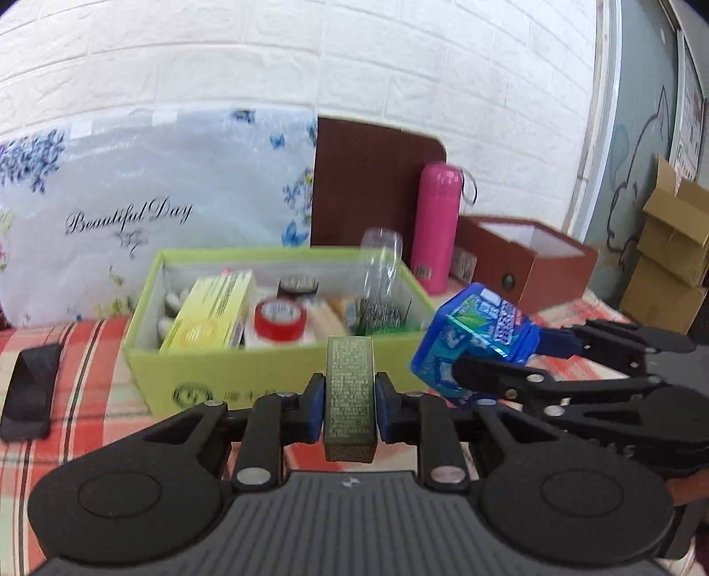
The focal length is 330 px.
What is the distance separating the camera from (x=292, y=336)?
280 millimetres

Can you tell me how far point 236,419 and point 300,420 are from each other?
2.0 centimetres

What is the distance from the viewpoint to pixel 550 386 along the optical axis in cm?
11.9

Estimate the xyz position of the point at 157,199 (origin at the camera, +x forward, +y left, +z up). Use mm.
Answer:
(327, 226, 118)

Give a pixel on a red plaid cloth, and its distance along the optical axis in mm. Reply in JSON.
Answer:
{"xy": [89, 390], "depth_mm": 249}

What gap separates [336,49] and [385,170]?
186 millimetres

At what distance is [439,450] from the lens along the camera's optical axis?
70 millimetres

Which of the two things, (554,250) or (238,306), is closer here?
(238,306)

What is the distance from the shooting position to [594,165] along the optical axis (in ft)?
2.062

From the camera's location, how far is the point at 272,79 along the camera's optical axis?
13.03 inches

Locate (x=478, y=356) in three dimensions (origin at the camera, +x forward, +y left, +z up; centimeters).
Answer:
(15.9, -6.6, -2.9)

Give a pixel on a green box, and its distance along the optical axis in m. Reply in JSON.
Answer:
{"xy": [248, 377], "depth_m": 0.246}

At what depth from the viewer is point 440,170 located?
0.425 metres

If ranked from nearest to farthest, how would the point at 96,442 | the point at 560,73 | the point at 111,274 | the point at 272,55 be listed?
the point at 96,442, the point at 272,55, the point at 111,274, the point at 560,73

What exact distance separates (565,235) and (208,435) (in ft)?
2.429

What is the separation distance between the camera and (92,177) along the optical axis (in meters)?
0.275

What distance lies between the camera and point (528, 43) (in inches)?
16.45

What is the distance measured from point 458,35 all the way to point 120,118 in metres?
0.496

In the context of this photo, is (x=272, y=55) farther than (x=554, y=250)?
No
